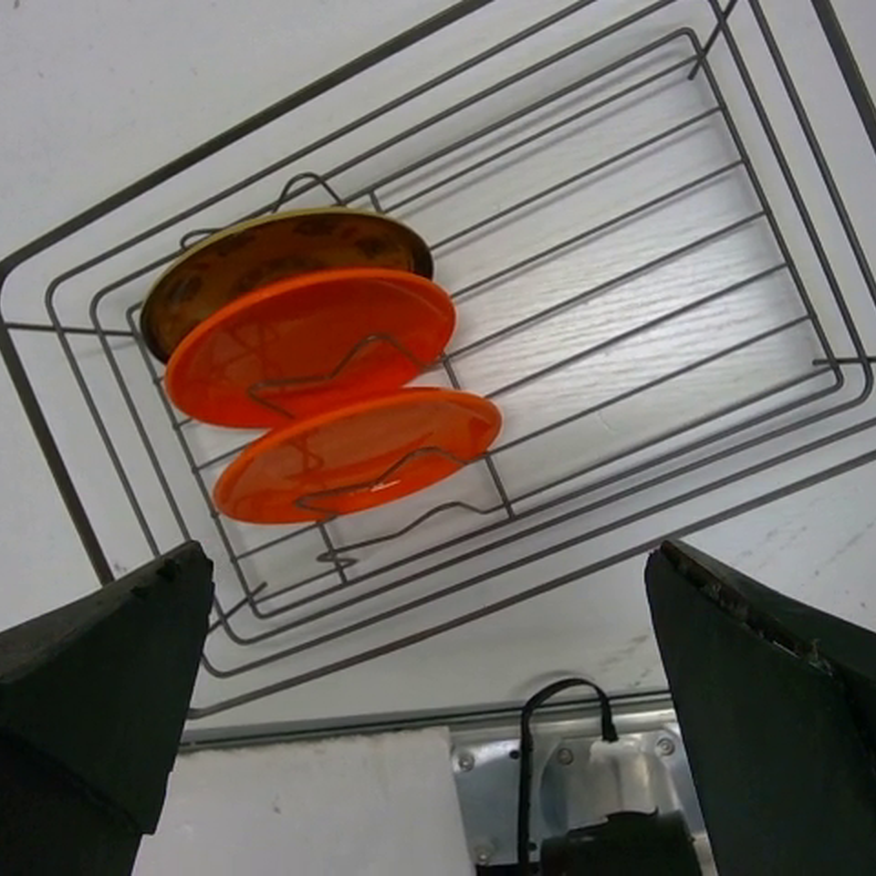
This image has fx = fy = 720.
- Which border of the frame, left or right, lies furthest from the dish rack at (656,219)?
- left
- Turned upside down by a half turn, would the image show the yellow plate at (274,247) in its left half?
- no
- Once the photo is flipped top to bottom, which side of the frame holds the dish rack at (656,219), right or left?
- right
